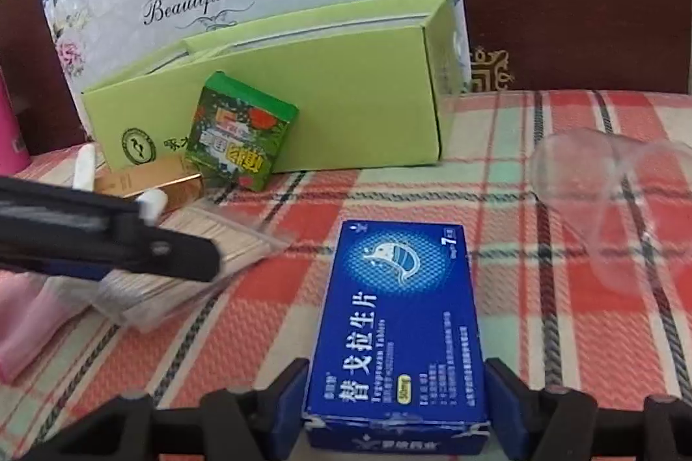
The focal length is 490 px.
1. Can the hand, opened 0.02 m, get around the blue box near (395, 370)?
No
2. Tell me the distance from the camera to the blue box near (395, 370).
0.13 m
3. From the camera's point of view, which is nearer: the pink bottle or the green box near (239, 127)?
The green box
